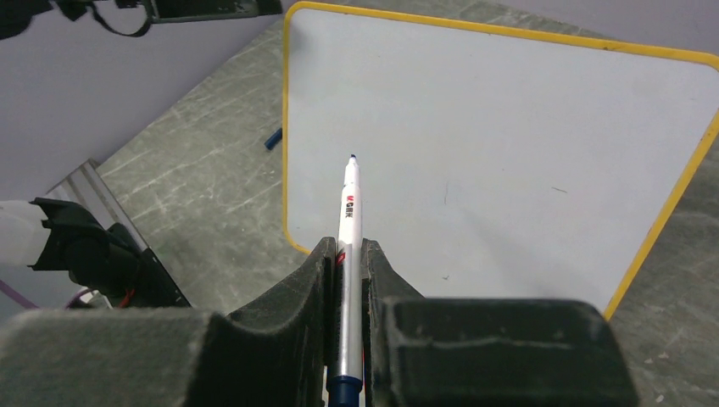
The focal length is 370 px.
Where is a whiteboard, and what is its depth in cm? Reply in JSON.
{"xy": [527, 136], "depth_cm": 28.5}
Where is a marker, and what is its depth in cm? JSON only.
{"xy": [345, 368], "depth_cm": 10.3}
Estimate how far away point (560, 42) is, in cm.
24.9
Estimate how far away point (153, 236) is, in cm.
57.0
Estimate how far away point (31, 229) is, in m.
0.386
